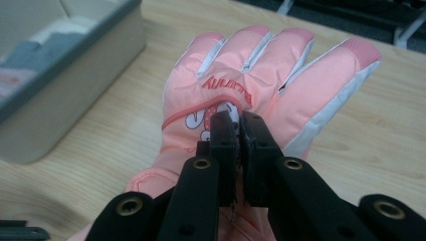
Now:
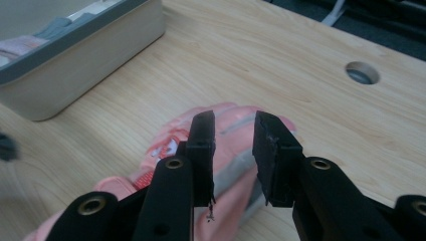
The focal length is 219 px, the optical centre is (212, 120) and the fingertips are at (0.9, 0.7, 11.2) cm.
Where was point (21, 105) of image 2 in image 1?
[10, 150]
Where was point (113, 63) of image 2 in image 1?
[101, 85]
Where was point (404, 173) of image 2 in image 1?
[398, 146]
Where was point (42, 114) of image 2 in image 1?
[33, 155]
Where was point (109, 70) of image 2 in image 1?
[98, 93]
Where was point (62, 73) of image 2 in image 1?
[53, 105]
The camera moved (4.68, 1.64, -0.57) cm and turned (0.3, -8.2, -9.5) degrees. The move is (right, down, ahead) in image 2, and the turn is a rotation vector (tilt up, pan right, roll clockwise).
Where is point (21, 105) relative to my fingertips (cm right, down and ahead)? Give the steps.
Match in image 1: (10, 150)
Lens distortion: small
Corrected for the turn = (10, 150) rotated by (-0.3, 8.2, 9.5) degrees = (59, 120)
Parallax in x = 59 - 21 = 38 px
Pixels from centre = 59 - 212 = -153 px
Depth = (focal length * move right - pixels from centre * move ahead) / parallax = (219 * 4.68 - (-153) * (-0.57)) / 38 = (1024.92 - 87.21) / 38 = 937.71 / 38 = 24.7 cm
Right of the camera ≈ -21.8 cm
Down from the camera ≈ -1.6 cm
Offset = (right, down, depth) - fingertips = (-21.8, -1.6, 24.7) - (0.9, 0.7, 11.2) = (-22.7, -2.3, 13.5) cm
Would the fingertips close on that exact spot? no
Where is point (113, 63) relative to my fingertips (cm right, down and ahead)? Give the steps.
Match in image 1: (101, 85)
Lens distortion: small
Corrected for the turn = (101, 85) rotated by (-0.3, 8.2, 9.5) degrees = (145, 74)
Parallax in x = 145 - 113 = 32 px
Pixels from centre = 145 - 212 = -67 px
Depth = (focal length * move right - pixels from centre * move ahead) / parallax = (219 * 4.68 - (-67) * (-0.57)) / 32 = (1024.92 - 38.19) / 32 = 986.73 / 32 = 30.8 cm
Right of the camera ≈ -14.1 cm
Down from the camera ≈ -8.0 cm
Offset = (right, down, depth) - fingertips = (-14.1, -8.0, 30.8) - (0.9, 0.7, 11.2) = (-15.0, -8.7, 19.6) cm
Would the fingertips close on that exact spot? no
